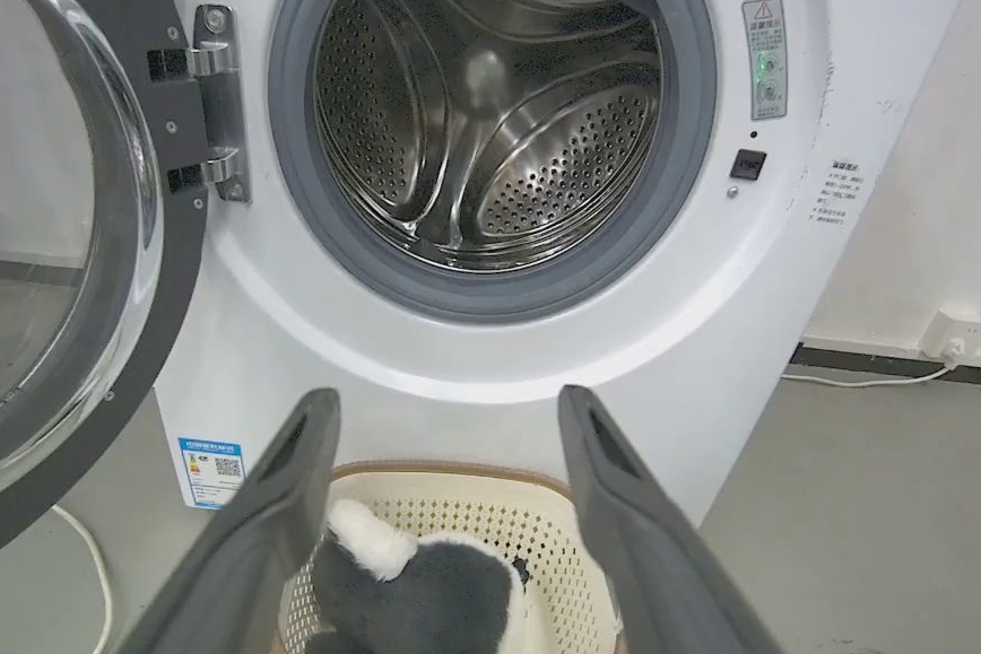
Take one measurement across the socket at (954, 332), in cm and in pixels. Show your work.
Real size: about 10.2 cm
Edges: (940, 359), (967, 310)
Size in pixels = sqrt((967 - 940)^2 + (359 - 310)^2) = 56 px
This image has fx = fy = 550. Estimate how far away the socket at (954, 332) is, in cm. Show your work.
Distance = focal length * real size / size in pixels = 550 * 10.2 / 56 = 100.2 cm
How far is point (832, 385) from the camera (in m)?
1.065
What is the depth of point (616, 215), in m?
0.469
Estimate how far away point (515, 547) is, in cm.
60.4
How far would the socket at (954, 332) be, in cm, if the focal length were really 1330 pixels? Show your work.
Distance = focal length * real size / size in pixels = 1330 * 10.2 / 56 = 242.2 cm
